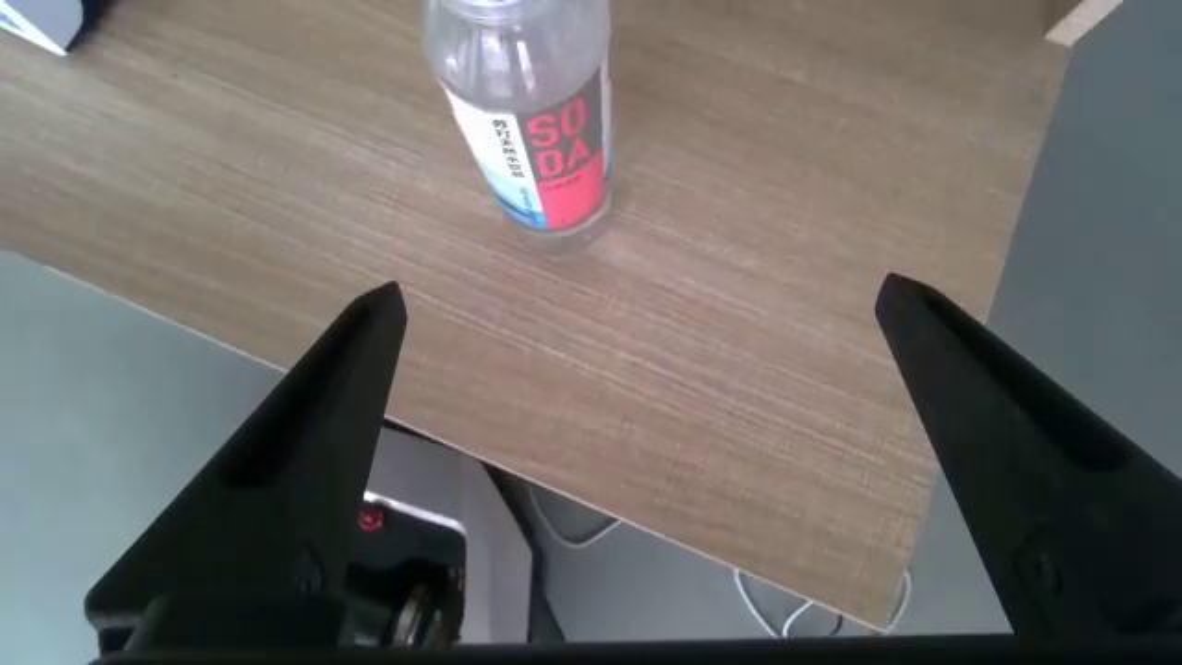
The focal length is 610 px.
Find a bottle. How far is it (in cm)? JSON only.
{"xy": [514, 48], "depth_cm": 15.6}
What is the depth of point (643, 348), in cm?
31.6
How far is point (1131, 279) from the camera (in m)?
1.013
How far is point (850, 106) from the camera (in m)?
0.336
